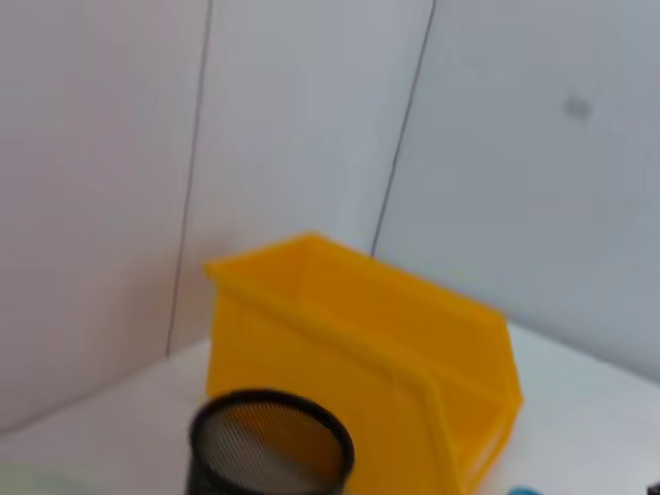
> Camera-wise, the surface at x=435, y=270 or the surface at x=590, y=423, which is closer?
the surface at x=590, y=423
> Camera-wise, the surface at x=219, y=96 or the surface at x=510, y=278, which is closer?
the surface at x=219, y=96
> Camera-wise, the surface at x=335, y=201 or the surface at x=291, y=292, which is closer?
the surface at x=291, y=292
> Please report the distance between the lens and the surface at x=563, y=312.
approximately 77.5 cm
